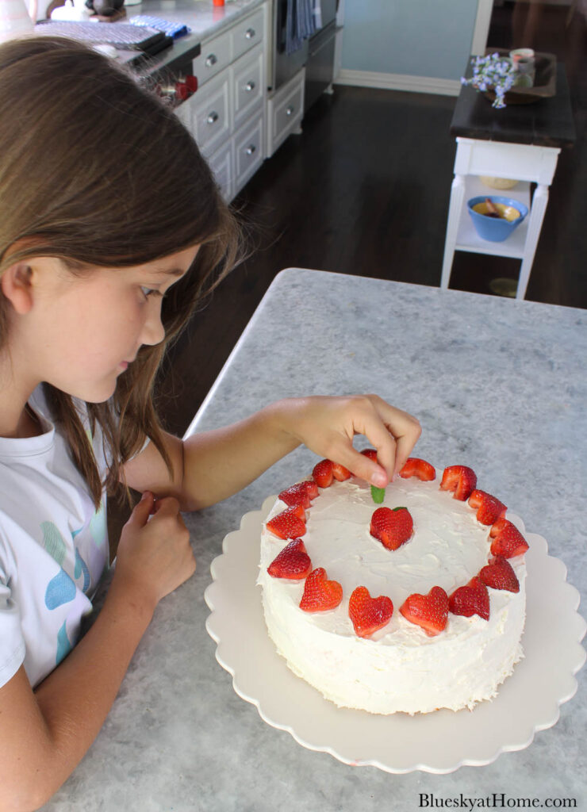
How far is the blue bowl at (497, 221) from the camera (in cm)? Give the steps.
Endpoints: (468, 212), (527, 212)
Real size ≈ 21.9 cm
Apparent size = 527 − 468 = 59 px
Focal length ≈ 740 px
Depth = focal length × real size / apparent size = 740 × 21.9 / 59 = 274.7 cm
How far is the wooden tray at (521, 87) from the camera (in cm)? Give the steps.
Endpoints: (487, 54), (553, 54)
Real size ≈ 24.0 cm
Apparent size = 553 − 487 = 66 px
Depth = focal length × real size / apparent size = 740 × 24.0 / 66 = 269.1 cm
